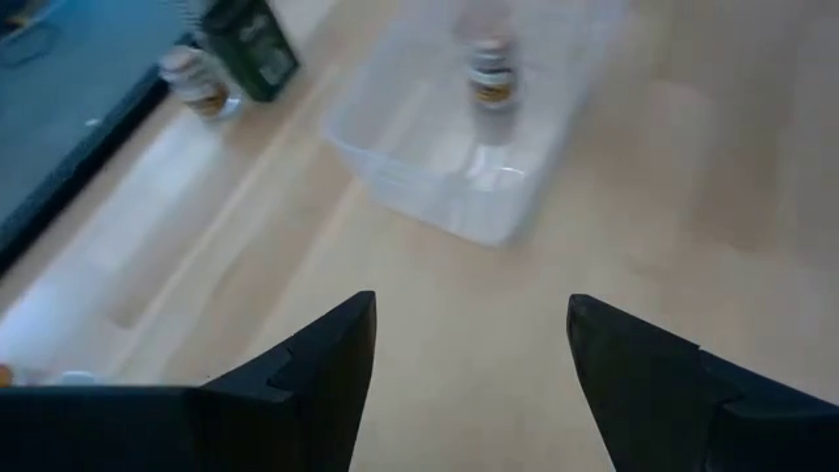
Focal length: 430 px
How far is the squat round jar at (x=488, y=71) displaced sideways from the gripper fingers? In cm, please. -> right 3.7
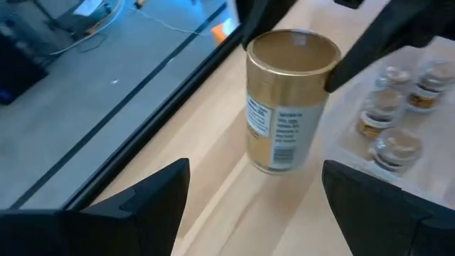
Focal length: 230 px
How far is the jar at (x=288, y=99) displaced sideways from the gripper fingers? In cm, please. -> right 2.6
